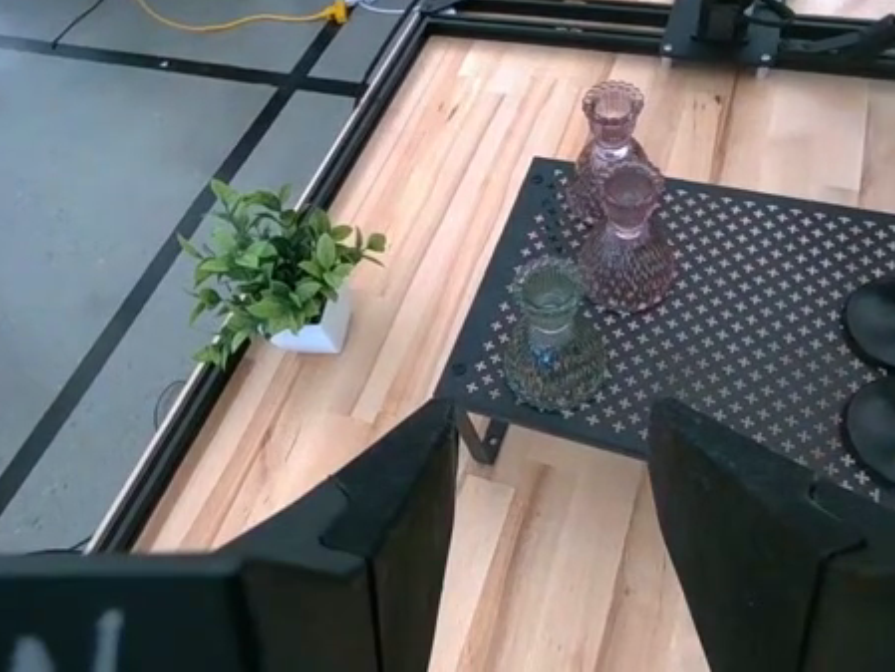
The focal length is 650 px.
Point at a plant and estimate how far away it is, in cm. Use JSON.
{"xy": [282, 256], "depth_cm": 51.0}
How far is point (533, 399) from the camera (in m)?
0.408
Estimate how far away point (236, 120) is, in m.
2.133
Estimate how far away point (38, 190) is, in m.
2.083
